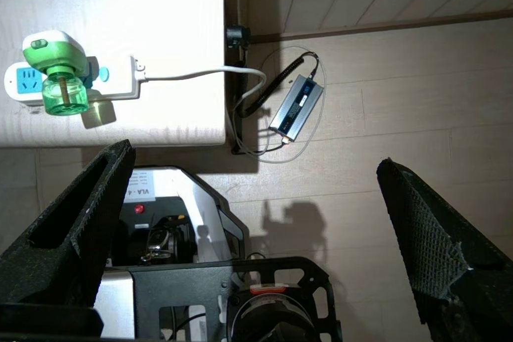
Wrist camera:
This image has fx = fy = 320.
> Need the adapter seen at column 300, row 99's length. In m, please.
0.211
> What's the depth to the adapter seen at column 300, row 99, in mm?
1096
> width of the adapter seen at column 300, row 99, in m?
0.100
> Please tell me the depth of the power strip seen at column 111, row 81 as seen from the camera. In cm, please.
39.9
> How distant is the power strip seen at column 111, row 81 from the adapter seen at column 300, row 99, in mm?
809
